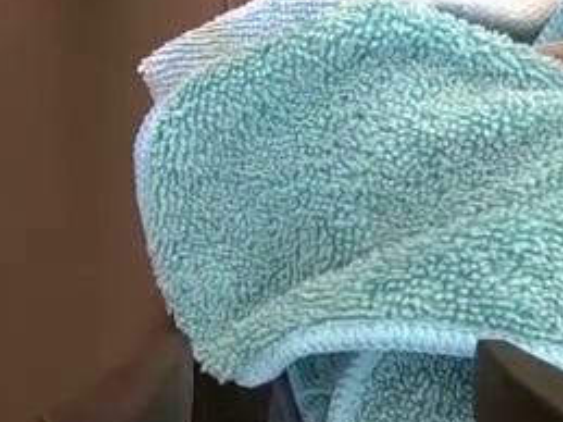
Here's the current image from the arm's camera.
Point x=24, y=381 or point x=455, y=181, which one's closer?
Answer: point x=455, y=181
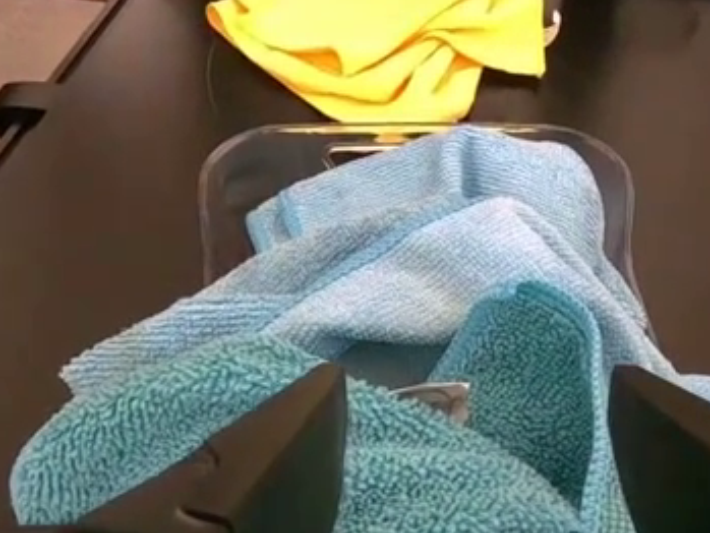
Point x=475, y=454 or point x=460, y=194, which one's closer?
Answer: point x=475, y=454
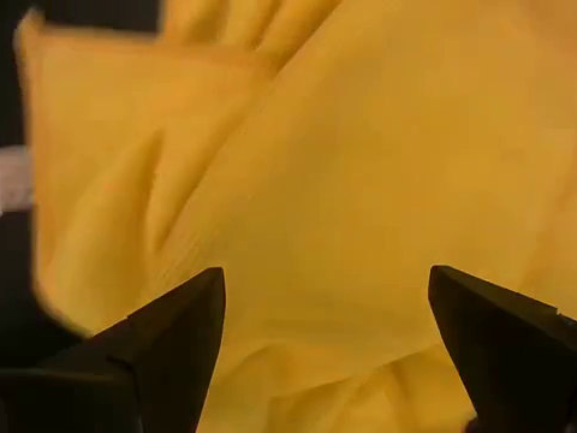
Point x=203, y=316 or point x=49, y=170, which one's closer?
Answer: point x=203, y=316
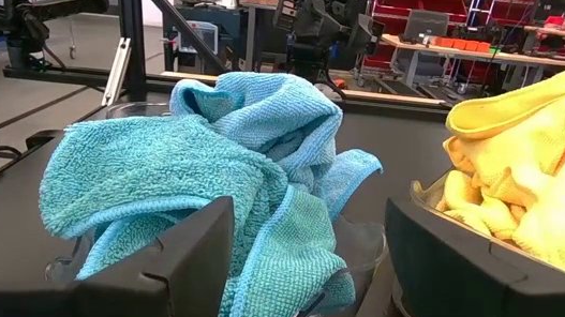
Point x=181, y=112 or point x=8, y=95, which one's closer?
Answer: point x=181, y=112
